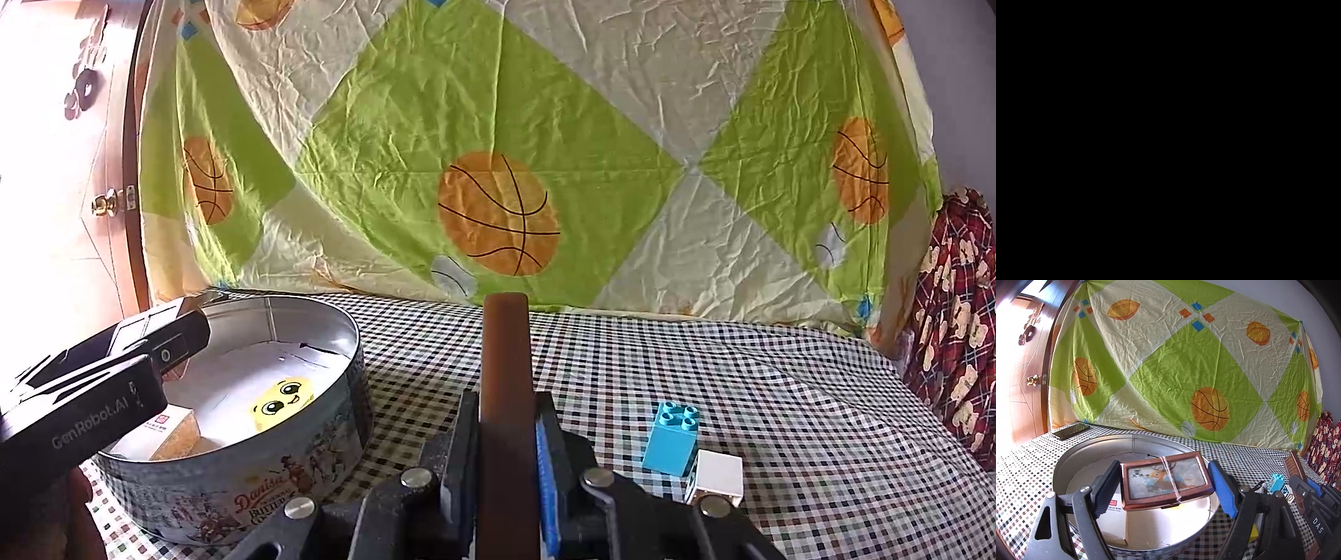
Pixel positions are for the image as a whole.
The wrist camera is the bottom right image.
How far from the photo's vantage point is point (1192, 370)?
416 mm

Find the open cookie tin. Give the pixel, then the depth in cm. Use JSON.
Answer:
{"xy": [1060, 474], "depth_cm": 15.9}

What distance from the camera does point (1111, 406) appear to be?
19.36 inches

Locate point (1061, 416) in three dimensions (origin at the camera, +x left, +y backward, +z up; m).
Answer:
(0.519, -0.511, 0.055)

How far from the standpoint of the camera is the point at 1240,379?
0.41 metres

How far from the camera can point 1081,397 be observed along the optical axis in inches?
18.08

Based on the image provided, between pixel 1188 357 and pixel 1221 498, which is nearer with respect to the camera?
pixel 1221 498

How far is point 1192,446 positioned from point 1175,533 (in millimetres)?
335

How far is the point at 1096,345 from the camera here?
41.3cm

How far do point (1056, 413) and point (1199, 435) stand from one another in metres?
0.68

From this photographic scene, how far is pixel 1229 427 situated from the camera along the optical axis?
1.562 feet

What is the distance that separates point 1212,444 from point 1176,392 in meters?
0.24

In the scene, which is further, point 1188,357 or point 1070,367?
point 1070,367

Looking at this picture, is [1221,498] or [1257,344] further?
[1257,344]

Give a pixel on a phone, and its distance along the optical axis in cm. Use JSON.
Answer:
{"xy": [1071, 431], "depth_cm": 40.6}

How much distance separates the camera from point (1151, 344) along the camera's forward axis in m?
0.40

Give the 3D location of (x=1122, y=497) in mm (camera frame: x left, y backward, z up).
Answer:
(31, -86, -52)

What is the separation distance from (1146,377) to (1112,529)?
0.44 meters

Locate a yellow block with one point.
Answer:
[1253, 535]

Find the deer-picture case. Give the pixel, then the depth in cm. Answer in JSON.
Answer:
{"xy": [1166, 481], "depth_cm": 9.6}

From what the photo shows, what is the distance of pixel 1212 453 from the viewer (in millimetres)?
419
